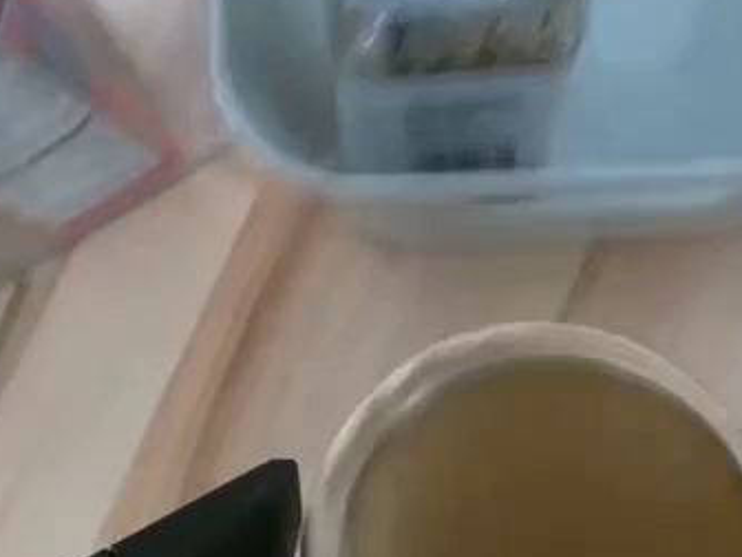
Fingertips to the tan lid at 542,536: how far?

2.1 cm

